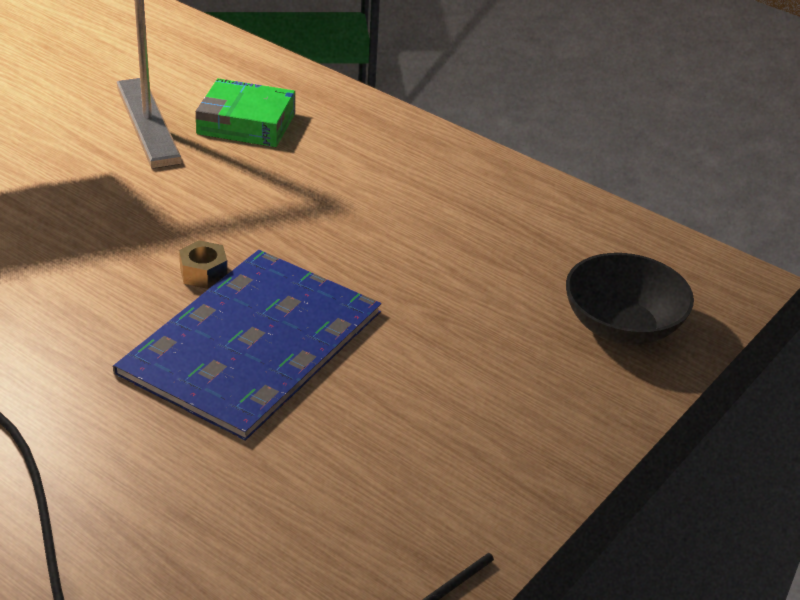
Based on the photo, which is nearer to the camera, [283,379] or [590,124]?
[283,379]

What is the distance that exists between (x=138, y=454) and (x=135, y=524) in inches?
2.72

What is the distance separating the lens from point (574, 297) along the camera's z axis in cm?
114.0

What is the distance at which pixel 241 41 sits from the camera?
4.942 feet

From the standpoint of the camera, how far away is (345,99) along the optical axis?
4.653ft

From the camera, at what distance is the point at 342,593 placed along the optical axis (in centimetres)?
90.4

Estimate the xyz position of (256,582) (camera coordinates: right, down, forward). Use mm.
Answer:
(-97, 192, 907)

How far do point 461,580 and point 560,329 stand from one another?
295mm

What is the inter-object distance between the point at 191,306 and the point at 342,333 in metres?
0.130

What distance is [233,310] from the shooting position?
111.7 centimetres

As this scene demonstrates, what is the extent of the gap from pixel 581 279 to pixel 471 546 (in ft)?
1.000

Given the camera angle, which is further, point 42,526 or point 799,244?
point 799,244

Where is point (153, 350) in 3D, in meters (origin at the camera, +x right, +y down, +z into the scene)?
(-0.198, 0.041, 1.072)

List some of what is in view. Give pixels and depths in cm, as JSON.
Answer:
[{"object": "bowl", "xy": [628, 297], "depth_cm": 116.7}, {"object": "box", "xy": [246, 112], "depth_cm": 133.2}]

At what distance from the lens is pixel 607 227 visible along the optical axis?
1259 mm

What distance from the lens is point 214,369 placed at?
1.059 metres

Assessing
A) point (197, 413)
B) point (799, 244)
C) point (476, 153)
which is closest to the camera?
point (197, 413)

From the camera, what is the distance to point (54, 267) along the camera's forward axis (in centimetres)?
116.6
